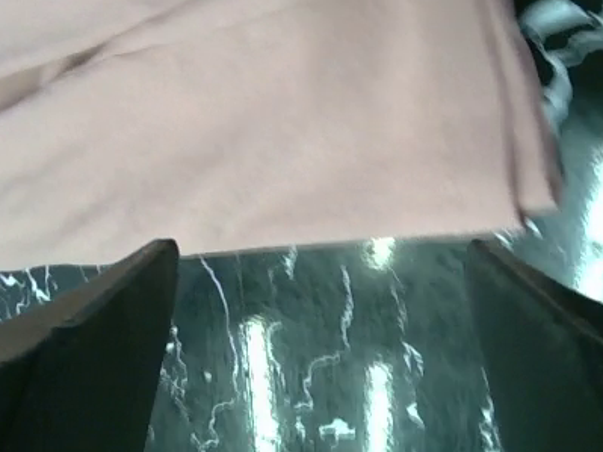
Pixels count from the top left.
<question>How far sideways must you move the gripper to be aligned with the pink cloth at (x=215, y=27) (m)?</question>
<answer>It's 0.038 metres to the left.</answer>
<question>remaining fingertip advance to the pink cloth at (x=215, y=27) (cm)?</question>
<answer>Looks like 9.8 centimetres.</answer>
